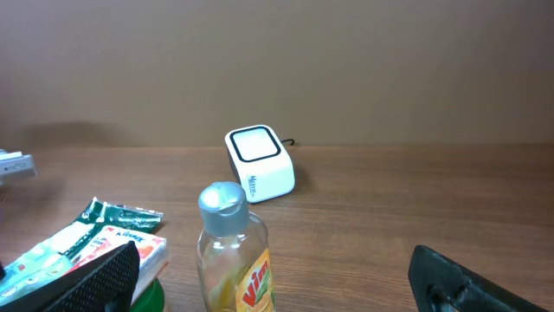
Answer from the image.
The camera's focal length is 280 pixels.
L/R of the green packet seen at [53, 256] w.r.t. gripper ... Left.
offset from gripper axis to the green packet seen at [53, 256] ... Left 26.6cm / down 17.8cm.
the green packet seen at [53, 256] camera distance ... 33.3cm.
